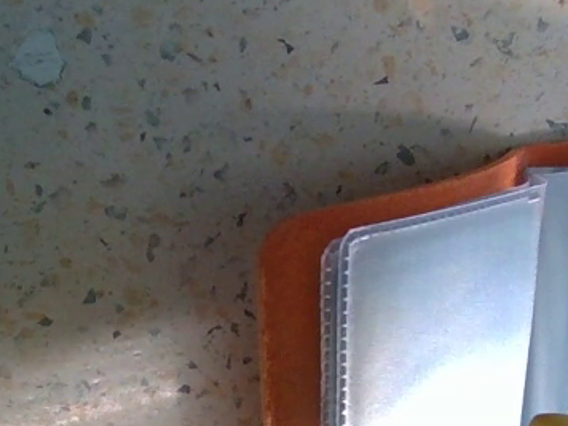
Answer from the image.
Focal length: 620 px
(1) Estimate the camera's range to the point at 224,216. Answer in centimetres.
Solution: 11.4 cm.
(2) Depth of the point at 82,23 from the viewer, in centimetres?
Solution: 9.5 cm.
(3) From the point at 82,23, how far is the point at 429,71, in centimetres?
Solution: 6.8 cm.
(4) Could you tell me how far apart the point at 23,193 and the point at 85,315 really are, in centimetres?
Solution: 2.4 cm.
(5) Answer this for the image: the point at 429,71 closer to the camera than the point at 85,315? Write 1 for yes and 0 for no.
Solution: 0
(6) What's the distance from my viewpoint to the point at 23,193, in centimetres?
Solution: 9.6 cm.
